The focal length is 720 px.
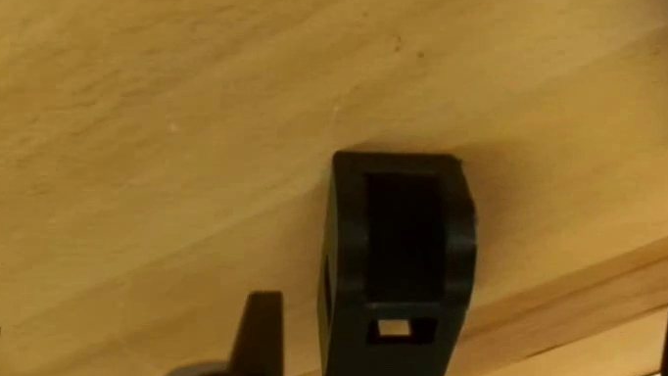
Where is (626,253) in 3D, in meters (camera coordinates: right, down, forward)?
(0.120, 0.027, 0.293)

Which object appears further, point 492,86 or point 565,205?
point 565,205

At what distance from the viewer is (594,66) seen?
232mm

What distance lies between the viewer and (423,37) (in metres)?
0.22

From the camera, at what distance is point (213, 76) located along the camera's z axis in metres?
0.22

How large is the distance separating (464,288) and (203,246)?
0.10 m

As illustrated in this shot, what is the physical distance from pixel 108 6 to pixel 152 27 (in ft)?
0.04

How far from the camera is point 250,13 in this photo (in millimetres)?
211

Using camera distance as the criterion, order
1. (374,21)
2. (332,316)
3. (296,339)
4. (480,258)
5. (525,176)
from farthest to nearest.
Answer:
(296,339), (480,258), (525,176), (332,316), (374,21)

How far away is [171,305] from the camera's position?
0.29 metres

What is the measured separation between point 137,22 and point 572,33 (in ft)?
0.43

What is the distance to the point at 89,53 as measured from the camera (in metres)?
0.22

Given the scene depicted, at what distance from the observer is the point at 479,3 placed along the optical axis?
0.21 meters

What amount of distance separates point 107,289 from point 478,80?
0.16 metres

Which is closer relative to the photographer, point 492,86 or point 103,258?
point 492,86

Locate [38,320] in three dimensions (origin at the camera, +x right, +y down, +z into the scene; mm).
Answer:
(-121, 54, 293)

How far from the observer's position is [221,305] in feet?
0.97

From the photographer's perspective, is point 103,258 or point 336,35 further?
point 103,258

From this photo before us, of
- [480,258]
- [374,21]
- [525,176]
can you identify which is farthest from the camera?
[480,258]

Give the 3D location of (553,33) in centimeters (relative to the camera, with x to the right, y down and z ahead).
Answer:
(6.8, -4.7, 22.3)

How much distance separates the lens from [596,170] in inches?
10.28

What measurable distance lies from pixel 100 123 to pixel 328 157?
0.247ft

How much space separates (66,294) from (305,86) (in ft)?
0.44
